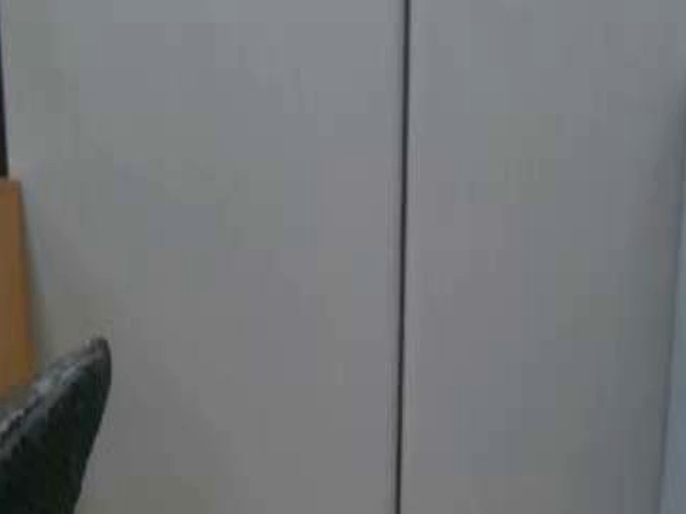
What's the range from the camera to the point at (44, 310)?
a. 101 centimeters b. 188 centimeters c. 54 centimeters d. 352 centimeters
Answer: a
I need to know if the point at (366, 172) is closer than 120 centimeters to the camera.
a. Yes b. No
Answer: a
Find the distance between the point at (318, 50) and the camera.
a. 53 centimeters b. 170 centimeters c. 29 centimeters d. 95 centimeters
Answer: d
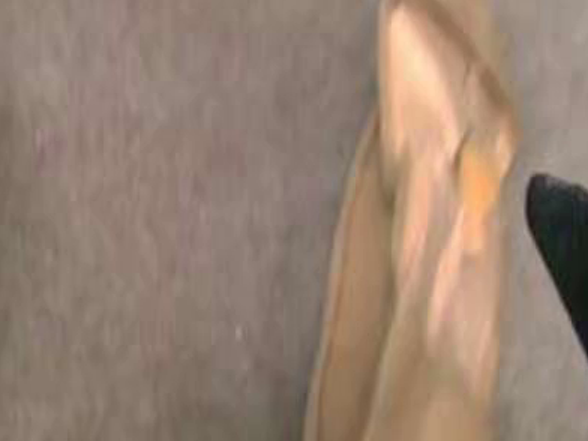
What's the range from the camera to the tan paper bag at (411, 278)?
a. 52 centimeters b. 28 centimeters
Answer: b
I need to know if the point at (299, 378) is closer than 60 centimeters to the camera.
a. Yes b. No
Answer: a
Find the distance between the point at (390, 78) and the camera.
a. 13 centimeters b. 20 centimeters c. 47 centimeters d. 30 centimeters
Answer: d
